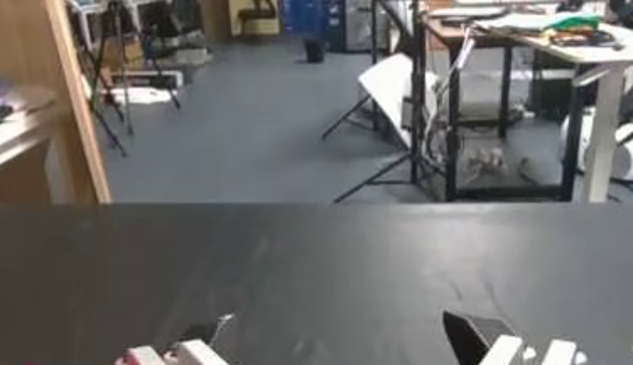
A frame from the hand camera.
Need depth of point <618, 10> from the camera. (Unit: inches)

96.3

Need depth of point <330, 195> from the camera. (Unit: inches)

104.6

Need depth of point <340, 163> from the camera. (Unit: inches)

119.8

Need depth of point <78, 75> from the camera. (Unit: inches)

43.6

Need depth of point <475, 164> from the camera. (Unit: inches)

109.5

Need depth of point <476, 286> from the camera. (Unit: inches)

18.6

